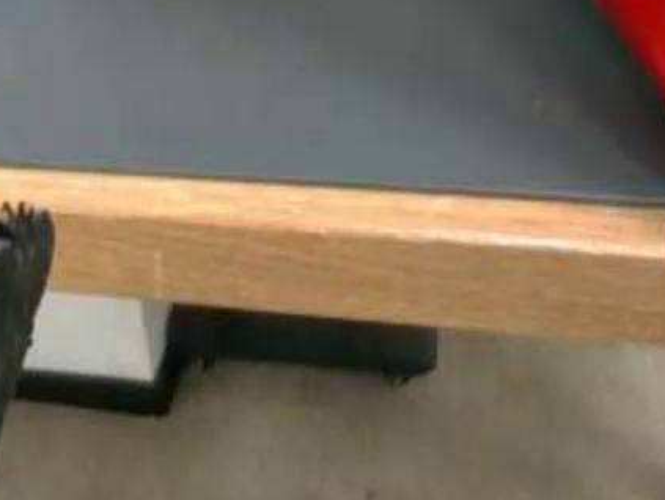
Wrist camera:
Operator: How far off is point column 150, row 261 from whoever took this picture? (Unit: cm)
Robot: 22.1 cm.
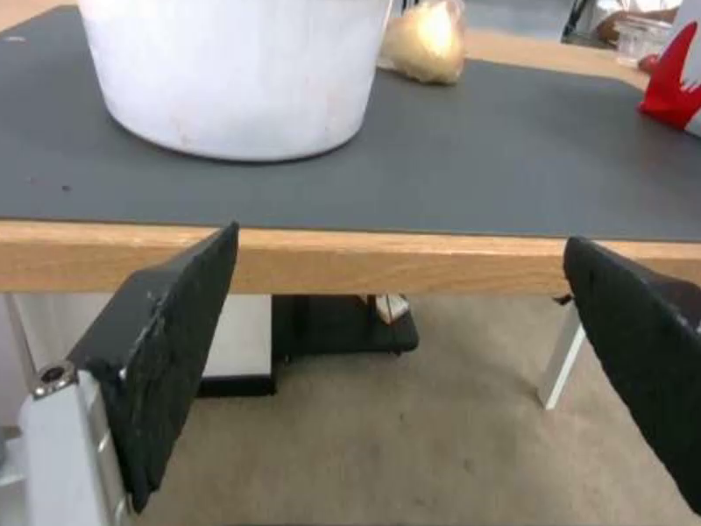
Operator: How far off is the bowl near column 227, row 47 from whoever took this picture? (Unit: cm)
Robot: 23.6 cm.
